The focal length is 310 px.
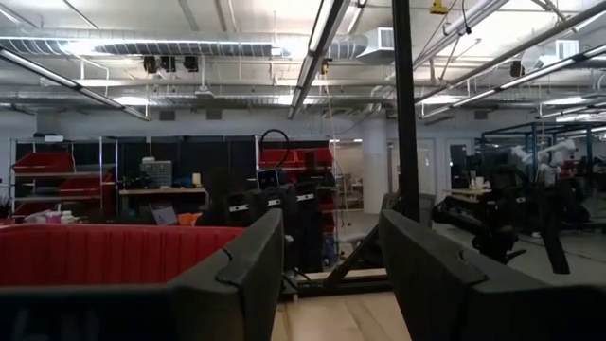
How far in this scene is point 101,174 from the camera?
4981 mm

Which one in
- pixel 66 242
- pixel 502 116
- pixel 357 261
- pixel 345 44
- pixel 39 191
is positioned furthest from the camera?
pixel 502 116

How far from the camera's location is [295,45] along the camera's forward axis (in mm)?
4148

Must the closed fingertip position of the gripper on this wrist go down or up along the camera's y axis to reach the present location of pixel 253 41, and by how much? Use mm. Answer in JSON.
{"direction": "up", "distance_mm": 1806}

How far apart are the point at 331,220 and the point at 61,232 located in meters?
4.243

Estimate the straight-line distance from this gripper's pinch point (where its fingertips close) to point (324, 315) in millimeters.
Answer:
626

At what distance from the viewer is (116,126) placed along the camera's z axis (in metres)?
5.375

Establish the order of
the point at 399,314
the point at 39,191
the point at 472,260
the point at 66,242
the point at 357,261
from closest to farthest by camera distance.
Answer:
1. the point at 472,260
2. the point at 66,242
3. the point at 399,314
4. the point at 357,261
5. the point at 39,191

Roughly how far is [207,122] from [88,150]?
2001mm

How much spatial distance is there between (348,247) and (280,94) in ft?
9.823

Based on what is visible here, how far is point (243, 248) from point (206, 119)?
19.518ft

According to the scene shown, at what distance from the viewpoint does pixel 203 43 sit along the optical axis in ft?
13.269

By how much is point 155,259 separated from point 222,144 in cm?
505.4

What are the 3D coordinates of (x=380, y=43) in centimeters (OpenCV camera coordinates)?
(94.3, -164.2, 383.1)

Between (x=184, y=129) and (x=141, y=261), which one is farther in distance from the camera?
(x=184, y=129)

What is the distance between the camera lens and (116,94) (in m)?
5.355

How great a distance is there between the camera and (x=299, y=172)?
4835 mm

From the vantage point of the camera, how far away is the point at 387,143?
6033 mm

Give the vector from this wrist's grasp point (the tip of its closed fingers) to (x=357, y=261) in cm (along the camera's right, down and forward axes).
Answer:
(12.7, 21.1, 69.2)

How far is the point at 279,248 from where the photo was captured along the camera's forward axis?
0.093m

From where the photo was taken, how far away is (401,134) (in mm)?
798

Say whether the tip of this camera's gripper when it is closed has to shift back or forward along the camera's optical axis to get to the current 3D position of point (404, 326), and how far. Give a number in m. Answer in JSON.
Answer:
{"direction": "forward", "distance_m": 0.498}

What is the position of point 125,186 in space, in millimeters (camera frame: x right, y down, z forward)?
(-2946, 200, 4993)

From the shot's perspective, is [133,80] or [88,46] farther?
[133,80]

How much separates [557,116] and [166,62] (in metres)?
6.925

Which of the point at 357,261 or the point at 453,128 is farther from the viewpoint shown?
the point at 453,128

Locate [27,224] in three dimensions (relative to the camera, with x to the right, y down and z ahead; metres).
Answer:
(-0.483, 0.087, 0.528)
